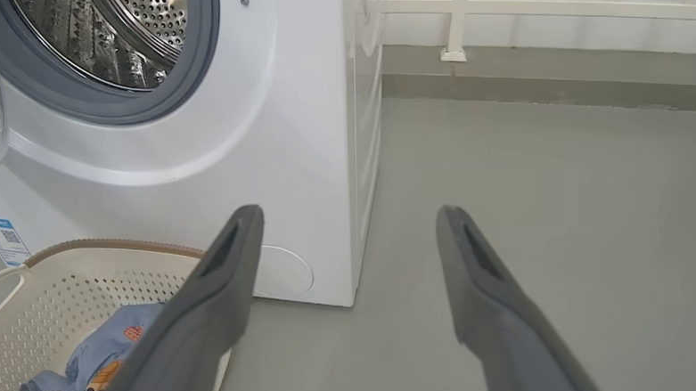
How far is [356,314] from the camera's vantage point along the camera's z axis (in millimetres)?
629

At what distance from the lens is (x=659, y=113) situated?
3.380 ft

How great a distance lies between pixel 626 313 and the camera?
2.027ft

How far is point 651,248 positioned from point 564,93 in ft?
1.596

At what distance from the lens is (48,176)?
546mm

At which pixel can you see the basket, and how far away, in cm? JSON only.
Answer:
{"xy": [32, 289], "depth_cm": 54.8}

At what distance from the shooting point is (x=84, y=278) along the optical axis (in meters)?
0.595

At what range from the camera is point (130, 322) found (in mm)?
504

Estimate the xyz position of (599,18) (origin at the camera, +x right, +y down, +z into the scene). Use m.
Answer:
(0.670, -0.471, 1.137)

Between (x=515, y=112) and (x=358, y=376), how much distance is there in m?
0.760

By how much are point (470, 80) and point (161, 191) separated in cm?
81.2

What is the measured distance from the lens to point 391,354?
0.583m

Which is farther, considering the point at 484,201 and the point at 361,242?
the point at 484,201

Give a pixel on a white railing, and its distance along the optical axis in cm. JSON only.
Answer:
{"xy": [613, 11], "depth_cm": 103.4}

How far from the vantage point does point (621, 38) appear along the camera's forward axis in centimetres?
115.8

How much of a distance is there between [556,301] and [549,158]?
37.0cm

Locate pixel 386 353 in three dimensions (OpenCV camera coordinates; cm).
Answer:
(4.8, 19.9, 58.6)

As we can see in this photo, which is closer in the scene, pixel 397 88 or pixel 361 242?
pixel 361 242

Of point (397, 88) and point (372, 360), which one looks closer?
point (372, 360)
